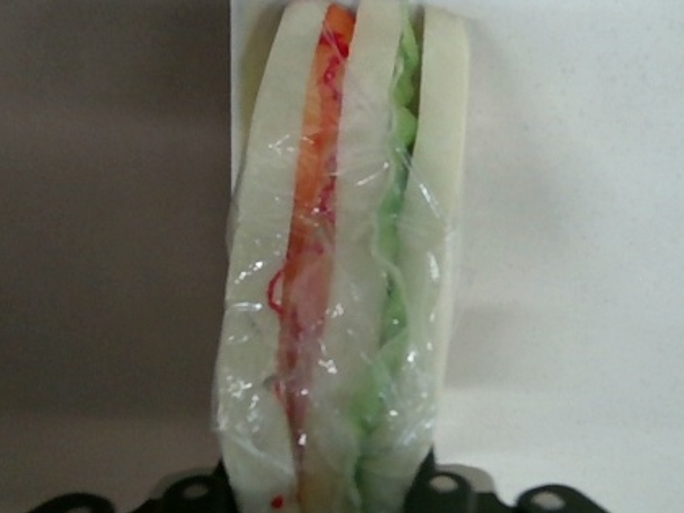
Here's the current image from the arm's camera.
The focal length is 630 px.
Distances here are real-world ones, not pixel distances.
**Question:** Say how far pixel 491,202 is from pixel 279,370.
**Answer:** 9.4 cm.

**Question:** Along the viewing direction, how far away is pixel 526,75?
**Answer:** 16.7 cm.

**Question:** how far past pixel 263,355 is pixel 491,202, depth-wise
**Answer:** 6.5 cm.

**Question:** I want to know how far pixel 279,370 is from the camera.
**Answer:** 11.7 cm.

**Question:** What's nearer the camera in this picture, pixel 419,482 or pixel 477,363?
**Answer:** Pixel 419,482.

**Question:** Could you work out the distance between pixel 419,482 and pixel 263,355?
**Answer:** 3.7 cm.

**Question:** Guess how far pixel 424,297 is from the lens.
**Answer:** 12.0 cm.

